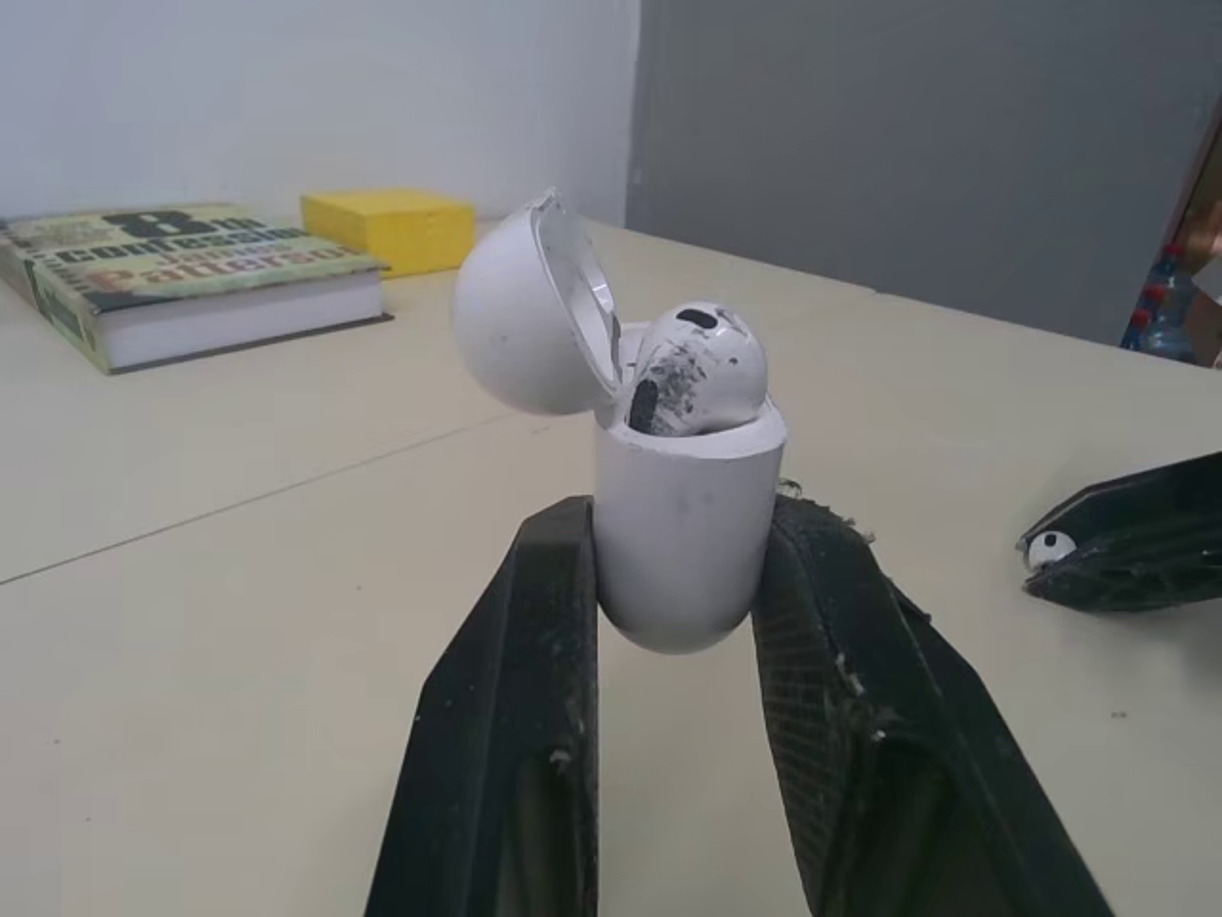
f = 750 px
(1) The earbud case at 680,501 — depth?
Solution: 7.4 cm.
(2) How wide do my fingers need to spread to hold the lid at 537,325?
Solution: 1.7 cm.
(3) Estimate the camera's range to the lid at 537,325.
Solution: 7.1 cm.
